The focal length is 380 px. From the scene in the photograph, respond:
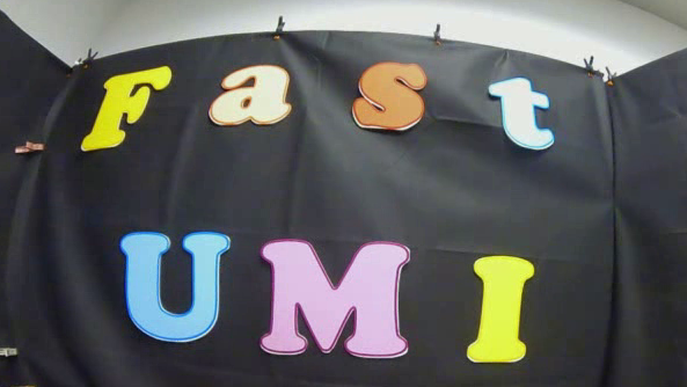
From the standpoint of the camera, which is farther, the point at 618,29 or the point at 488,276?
the point at 618,29

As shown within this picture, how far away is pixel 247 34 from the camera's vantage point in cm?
116.5

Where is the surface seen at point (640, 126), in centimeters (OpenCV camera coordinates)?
(92.2, -30.5, 92.9)

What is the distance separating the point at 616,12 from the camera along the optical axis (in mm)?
1333

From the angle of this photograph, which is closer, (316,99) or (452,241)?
(452,241)

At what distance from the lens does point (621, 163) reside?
0.971 metres

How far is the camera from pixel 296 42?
114.8cm

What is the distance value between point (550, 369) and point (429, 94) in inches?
37.87

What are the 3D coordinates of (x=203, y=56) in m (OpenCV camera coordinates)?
(-0.481, -0.533, 1.124)

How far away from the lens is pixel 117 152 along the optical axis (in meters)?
0.990

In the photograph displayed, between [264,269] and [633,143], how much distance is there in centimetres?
118.9

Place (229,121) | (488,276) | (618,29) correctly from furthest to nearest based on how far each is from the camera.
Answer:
(618,29)
(229,121)
(488,276)

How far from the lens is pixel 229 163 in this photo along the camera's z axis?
3.321 feet

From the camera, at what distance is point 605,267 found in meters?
0.884

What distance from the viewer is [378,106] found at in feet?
3.472

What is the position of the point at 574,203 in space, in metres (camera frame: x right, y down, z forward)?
(0.660, 0.008, 0.947)

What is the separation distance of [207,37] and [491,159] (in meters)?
1.041

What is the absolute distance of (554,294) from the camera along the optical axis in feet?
2.829

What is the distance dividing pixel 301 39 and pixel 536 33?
90.4 centimetres

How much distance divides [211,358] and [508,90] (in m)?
1.227

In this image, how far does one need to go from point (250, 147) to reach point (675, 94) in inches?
51.15

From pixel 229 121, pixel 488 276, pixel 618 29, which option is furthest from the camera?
pixel 618 29

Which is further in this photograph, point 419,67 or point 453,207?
point 419,67
